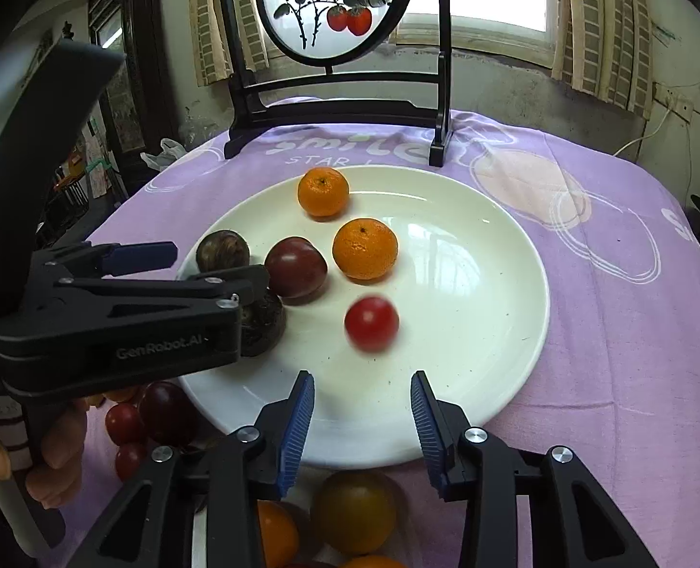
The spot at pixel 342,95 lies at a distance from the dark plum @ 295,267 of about 41.1 in.
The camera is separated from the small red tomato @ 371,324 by 6.1 in.
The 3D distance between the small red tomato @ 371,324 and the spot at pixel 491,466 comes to 4.1 in.
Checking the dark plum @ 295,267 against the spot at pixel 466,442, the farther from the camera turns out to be the dark plum @ 295,267.
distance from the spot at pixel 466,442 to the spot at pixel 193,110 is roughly 66.8 in
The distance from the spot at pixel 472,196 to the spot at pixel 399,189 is 2.7 in.
